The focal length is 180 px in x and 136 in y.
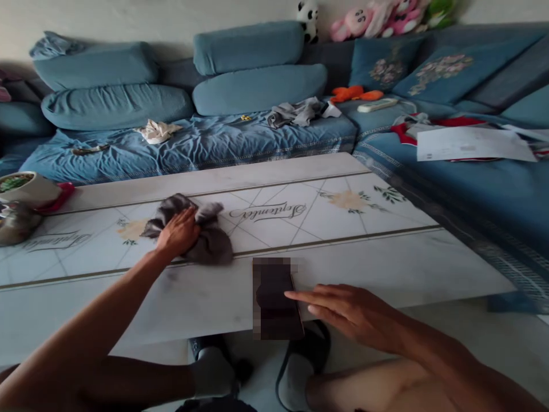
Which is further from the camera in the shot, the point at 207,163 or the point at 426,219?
the point at 207,163

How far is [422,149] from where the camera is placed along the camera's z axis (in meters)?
0.86

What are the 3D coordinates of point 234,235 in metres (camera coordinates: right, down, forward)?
(-0.105, 0.098, 0.438)

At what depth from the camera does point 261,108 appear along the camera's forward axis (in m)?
1.19

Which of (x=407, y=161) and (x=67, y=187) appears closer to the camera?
(x=67, y=187)

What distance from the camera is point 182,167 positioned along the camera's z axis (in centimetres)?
88.0

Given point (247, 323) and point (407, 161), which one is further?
point (407, 161)

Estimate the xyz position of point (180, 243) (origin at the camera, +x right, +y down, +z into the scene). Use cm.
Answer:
(-21.3, 11.4, 36.9)

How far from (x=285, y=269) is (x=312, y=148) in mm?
887

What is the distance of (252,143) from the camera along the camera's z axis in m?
0.91

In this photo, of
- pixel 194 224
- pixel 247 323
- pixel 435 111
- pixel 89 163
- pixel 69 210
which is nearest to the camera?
pixel 247 323

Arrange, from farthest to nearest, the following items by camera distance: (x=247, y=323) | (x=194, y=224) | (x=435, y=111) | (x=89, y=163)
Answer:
1. (x=435, y=111)
2. (x=89, y=163)
3. (x=194, y=224)
4. (x=247, y=323)

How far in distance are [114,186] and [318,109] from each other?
1223 millimetres

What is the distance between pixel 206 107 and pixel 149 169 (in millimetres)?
716

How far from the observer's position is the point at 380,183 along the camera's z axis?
0.62m

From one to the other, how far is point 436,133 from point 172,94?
4.444 feet

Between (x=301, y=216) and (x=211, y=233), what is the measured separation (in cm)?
24.5

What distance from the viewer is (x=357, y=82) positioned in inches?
51.32

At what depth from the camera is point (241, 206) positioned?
1.677 ft

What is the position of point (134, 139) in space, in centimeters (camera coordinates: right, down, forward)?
(-84.0, -52.6, 91.7)

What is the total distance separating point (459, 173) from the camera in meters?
0.78

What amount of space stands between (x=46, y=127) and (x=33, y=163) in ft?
1.60

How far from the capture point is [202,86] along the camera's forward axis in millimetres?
1047
